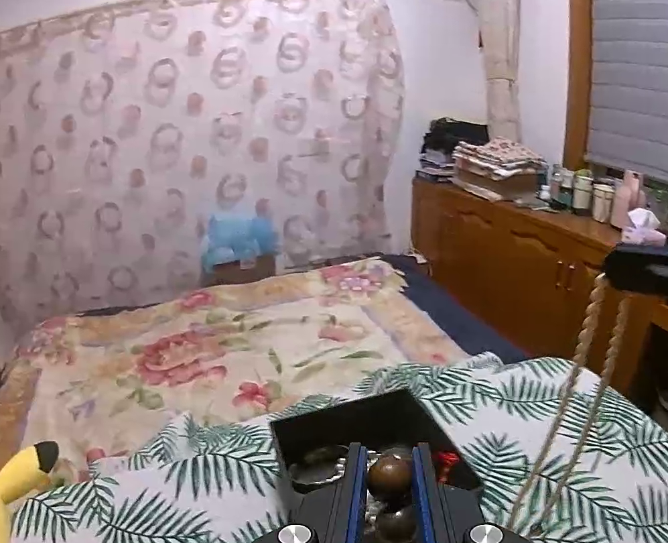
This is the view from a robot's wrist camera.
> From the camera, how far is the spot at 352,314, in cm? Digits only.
125.8
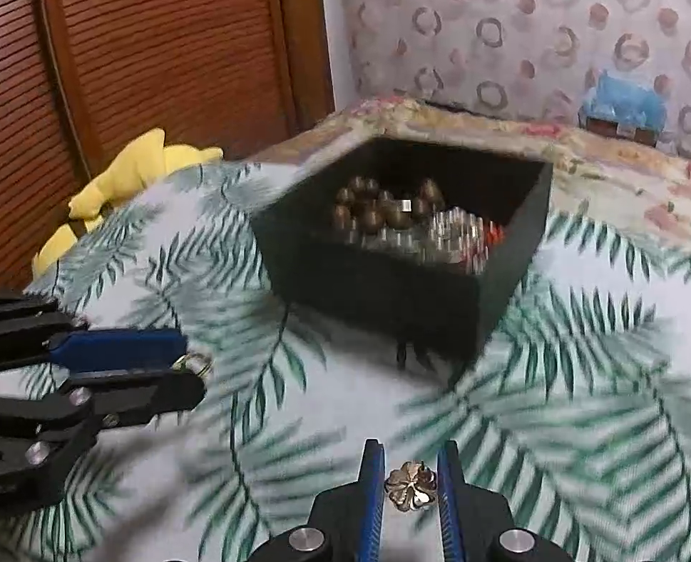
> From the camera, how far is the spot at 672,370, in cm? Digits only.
17.3
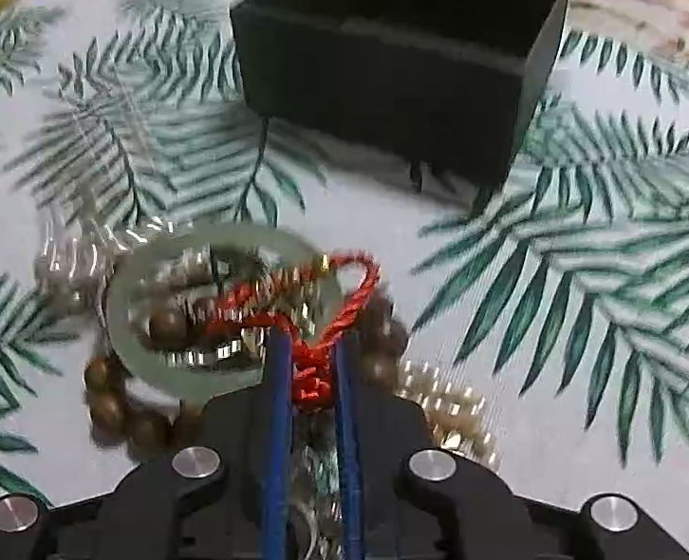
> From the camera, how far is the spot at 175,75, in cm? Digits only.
30.1
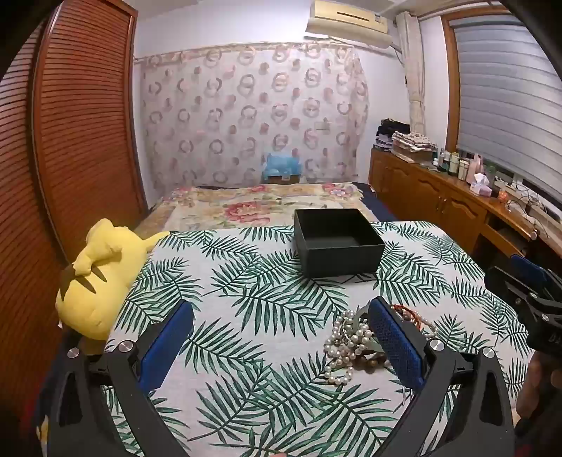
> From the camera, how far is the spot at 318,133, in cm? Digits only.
198.9
